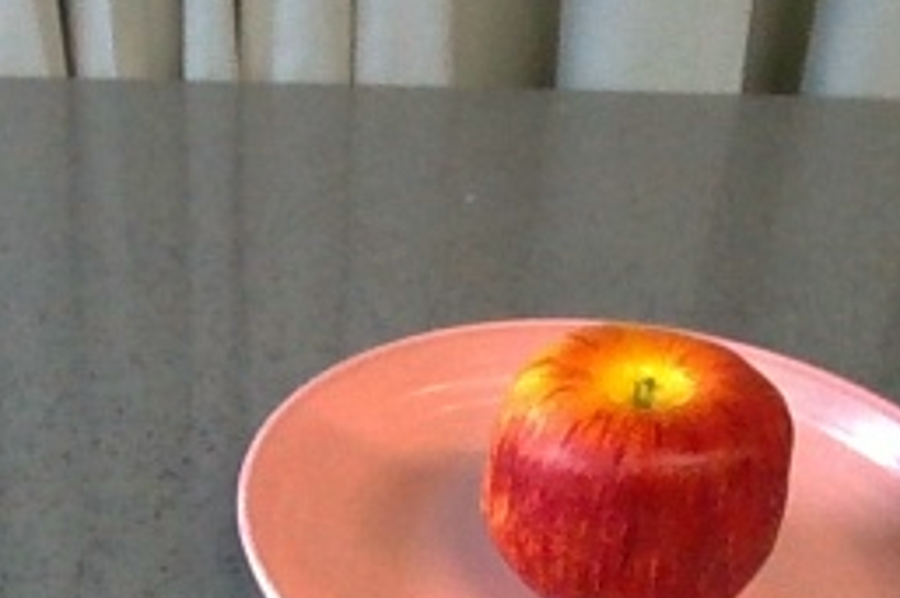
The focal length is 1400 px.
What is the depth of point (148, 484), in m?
0.396
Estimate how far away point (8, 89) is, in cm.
71.7
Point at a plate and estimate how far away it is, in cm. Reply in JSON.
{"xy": [365, 578], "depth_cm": 35.0}
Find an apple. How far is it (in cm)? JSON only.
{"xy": [639, 480], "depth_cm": 30.1}
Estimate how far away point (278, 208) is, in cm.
58.6
